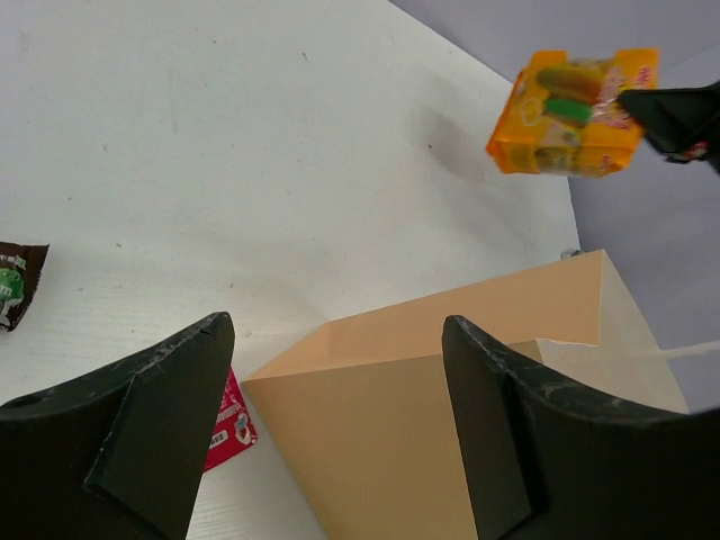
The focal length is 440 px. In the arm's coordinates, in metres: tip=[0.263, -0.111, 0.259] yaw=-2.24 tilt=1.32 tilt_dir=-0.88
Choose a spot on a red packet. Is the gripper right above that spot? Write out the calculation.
Red packet: at (233, 435)
Where the gripper would land: (146, 387)
Gap right in the picture ≈ 0.071 m
Gap up in the picture ≈ -0.033 m
Picture right, in the arm's axes = (cos(yaw), sin(yaw)) = (cos(-2.24), sin(-2.24)) = (-0.620, -0.784)
Picture up, in the arm's axes = (-sin(yaw), cos(yaw)) = (0.784, -0.620)
Move = gap right · picture right + gap up · picture up = 0.071 · (-0.620, -0.784) + (-0.033) · (0.784, -0.620) = (-0.070, -0.035) m
Goal = tip + move = (0.263, -0.111) + (-0.070, -0.035) = (0.193, -0.146) m
Length of the move = √((-0.070)² + (-0.035)²) = 0.078 m
Lined up (within 0.02 m)? 0.078 ≥ 0.02, so no
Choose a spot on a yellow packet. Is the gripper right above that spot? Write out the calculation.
Yellow packet: at (564, 124)
Where the gripper would land: (146, 387)
Gap right in the picture ≈ 0.337 m
Gap up in the picture ≈ 0.287 m
Picture right, in the arm's axes = (cos(yaw), sin(yaw)) = (cos(-2.24), sin(-2.24)) = (-0.620, -0.784)
Picture up, in the arm's axes = (-sin(yaw), cos(yaw)) = (0.784, -0.620)
Move = gap right · picture right + gap up · picture up = 0.337 · (-0.620, -0.784) + 0.287 · (0.784, -0.620) = (0.016, -0.442) m
Goal = tip + move = (0.263, -0.111) + (0.016, -0.442) = (0.279, -0.553) m
Length of the move = √(0.016² + (-0.442)²) = 0.442 m
Lined up (within 0.02 m)? 0.442 ≥ 0.02, so no
